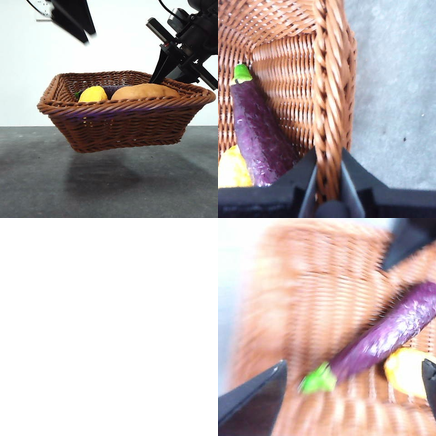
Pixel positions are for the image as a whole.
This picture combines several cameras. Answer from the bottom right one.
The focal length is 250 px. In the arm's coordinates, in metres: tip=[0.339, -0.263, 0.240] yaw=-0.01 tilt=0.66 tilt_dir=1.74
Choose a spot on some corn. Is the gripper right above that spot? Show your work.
Corn: at (409, 372)
Spot straight below the gripper: (372, 379)
Offset right in the picture ≈ 0.036 m
Offset up in the picture ≈ 0.005 m
Picture right, in the arm's axes = (cos(yaw), sin(yaw)) = (cos(-0.01), sin(-0.01)) = (1.000, -0.010)
Picture up, in the arm's axes = (-sin(yaw), cos(yaw)) = (0.010, 1.000)
Move = offset right × picture right + offset up × picture up = 0.036 × (1.000, -0.010) + 0.005 × (0.010, 1.000) = (0.036, 0.005) m
Goal = tip + move = (0.339, -0.263) + (0.036, 0.005) = (0.375, -0.258) m
Distance to move = √(0.036² + 0.005²) = 0.036 m
Lined up (within 0.02 m)? 0.036 ≥ 0.02, so no
